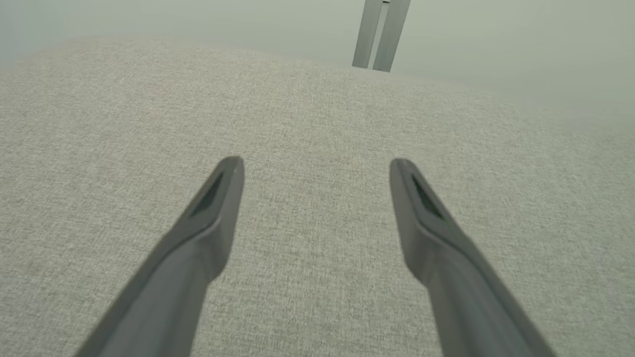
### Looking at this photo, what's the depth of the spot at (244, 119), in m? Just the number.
0.299

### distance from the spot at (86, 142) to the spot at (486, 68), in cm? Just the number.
71.4

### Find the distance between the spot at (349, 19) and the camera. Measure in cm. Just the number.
67.5

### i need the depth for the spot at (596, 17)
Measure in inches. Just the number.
25.5

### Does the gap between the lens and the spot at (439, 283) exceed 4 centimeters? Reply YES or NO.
YES

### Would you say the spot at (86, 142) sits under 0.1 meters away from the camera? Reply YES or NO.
NO

